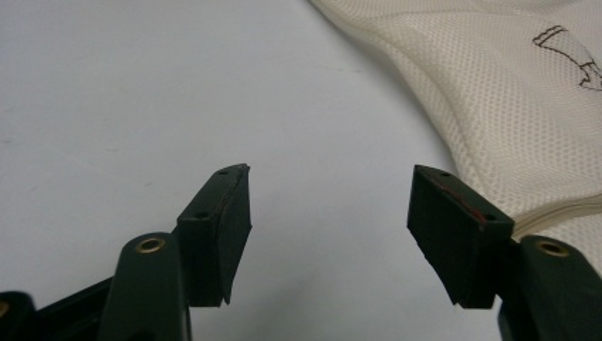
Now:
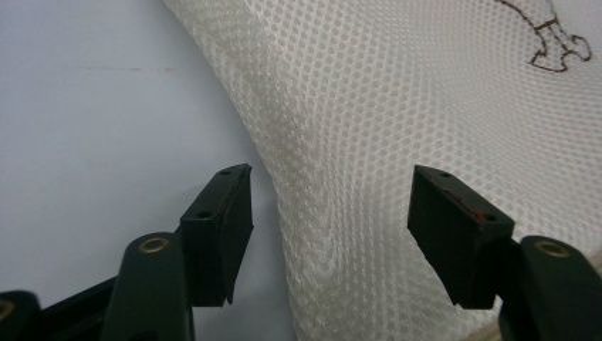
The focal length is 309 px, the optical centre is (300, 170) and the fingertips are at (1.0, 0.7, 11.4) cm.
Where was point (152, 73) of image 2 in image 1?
[350, 73]
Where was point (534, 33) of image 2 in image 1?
[579, 68]
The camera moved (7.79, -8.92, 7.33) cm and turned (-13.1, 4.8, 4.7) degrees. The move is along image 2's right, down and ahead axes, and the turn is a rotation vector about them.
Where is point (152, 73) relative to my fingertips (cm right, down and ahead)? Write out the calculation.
In image 1: (350, 73)
Lens distortion: small
Without the rotation = (350, 73) rotated by (13.1, -4.8, -4.7) degrees = (316, -14)
Shift in x = 316 - 152 = 164 px
Pixels from centre = 316 - 300 = 16 px
Depth = (focal length * move right - pixels from centre * move ahead) / shift = (309 * 7.79 - 16 * 7.33) / 164 = (2407.11 - 117.28) / 164 = 2289.83 / 164 = 14.0 cm
Right of the camera = (x - centre x) * depth / focal length = (152 - 300) * 14.0 / 309 = -6.7 cm
Down from the camera = (y - centre y) * depth / focal length = (73 - 170) * 14.0 / 309 = -4.4 cm
Offset = (right, down, depth) - fingertips = (-6.7, -4.4, 14.0) - (1.0, 0.7, 11.4) = (-7.7, -5.1, 2.6) cm
Would the fingertips close on that exact spot? no
